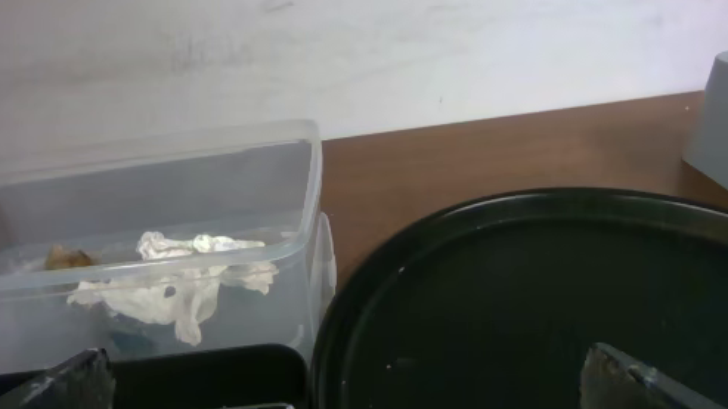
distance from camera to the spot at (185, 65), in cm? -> I'd estimate 56.1 cm.
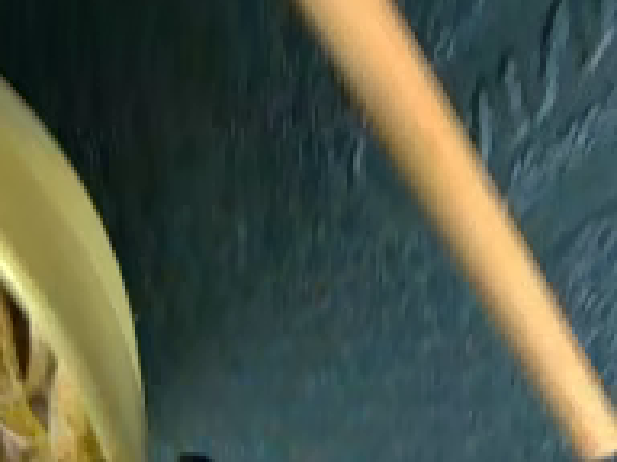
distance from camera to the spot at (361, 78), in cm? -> I'd estimate 11.9 cm.
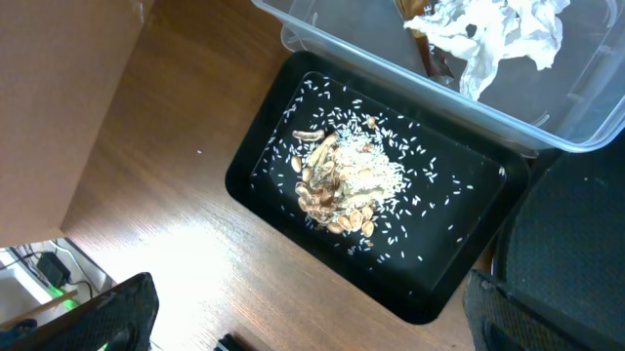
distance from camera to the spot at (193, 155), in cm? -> I'd estimate 44.4 cm.
